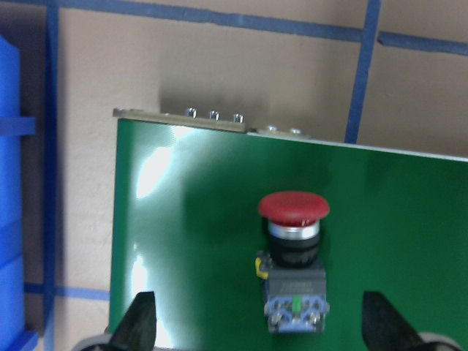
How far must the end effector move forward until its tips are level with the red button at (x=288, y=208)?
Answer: 0.047m
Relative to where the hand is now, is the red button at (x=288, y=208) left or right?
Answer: right
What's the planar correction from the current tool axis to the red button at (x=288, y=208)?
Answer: right by 0.019m, up by 0.033m
